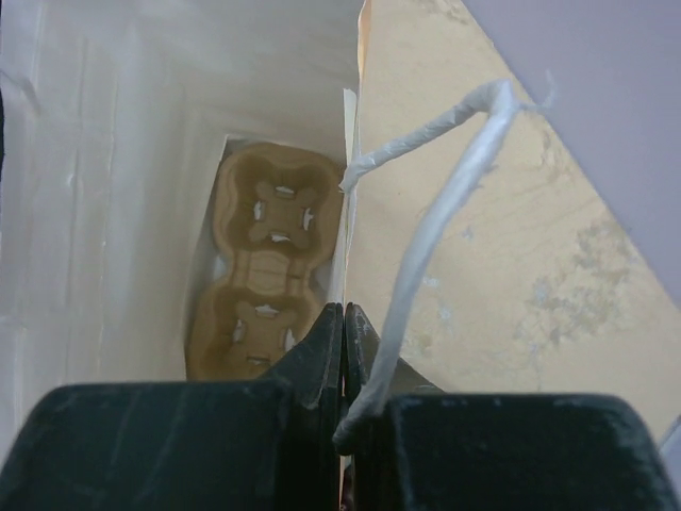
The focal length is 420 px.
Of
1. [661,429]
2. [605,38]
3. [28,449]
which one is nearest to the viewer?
[28,449]

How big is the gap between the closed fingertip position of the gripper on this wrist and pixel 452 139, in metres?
0.377

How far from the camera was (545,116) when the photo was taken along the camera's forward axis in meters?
0.502

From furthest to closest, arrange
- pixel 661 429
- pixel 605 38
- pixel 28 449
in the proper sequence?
pixel 661 429, pixel 605 38, pixel 28 449

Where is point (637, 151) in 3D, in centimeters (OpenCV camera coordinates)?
(32.6, -12.4, 46.6)

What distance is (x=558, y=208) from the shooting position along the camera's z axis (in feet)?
1.624

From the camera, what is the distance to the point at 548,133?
1.654ft

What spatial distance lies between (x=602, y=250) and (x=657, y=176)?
10.0cm

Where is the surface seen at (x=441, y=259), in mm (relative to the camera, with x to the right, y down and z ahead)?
(99, -3, 452)

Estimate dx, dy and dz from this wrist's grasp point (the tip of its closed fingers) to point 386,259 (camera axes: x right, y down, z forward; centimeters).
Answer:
(4.1, -2.1, 28.8)

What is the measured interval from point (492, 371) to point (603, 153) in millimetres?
283

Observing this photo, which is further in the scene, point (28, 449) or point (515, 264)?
point (515, 264)

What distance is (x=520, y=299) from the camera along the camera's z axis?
1.539 ft

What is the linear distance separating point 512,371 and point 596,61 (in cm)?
35.2

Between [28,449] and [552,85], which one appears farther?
[552,85]

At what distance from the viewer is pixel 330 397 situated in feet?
0.225

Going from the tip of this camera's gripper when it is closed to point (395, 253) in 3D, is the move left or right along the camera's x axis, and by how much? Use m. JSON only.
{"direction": "right", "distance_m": 0.050}

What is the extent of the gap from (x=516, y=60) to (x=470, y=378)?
37.1 centimetres

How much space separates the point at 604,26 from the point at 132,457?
58.7cm

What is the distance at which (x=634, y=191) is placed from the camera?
0.480 metres

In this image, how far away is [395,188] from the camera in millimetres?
448

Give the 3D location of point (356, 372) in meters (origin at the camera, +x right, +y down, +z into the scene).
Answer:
(0.002, 0.023, 0.086)

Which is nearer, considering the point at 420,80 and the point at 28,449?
the point at 28,449

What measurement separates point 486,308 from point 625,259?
8.01 inches

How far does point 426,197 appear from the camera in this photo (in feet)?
1.497

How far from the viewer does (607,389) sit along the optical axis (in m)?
0.483

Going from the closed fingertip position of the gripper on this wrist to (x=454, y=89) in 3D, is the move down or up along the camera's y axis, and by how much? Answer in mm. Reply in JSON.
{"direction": "up", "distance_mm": 216}
